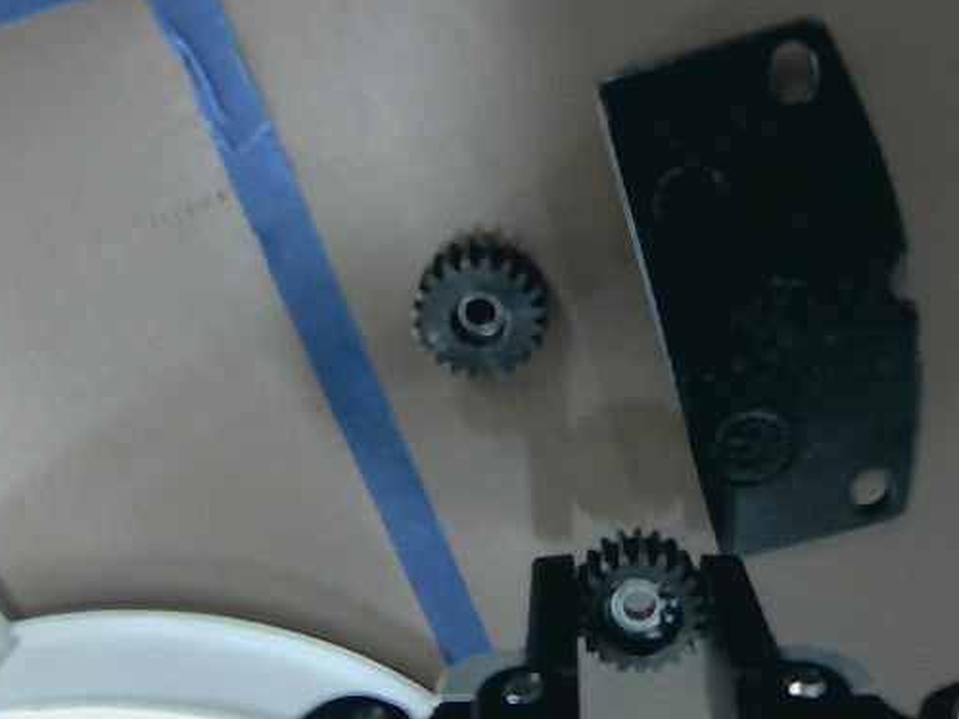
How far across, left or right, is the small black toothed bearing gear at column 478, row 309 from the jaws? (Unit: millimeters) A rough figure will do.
Left: 27 millimeters.
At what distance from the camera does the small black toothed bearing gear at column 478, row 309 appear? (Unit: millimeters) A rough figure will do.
About 145 millimeters.
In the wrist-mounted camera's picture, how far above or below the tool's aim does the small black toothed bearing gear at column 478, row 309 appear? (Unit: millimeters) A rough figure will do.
Up: 56 millimeters.
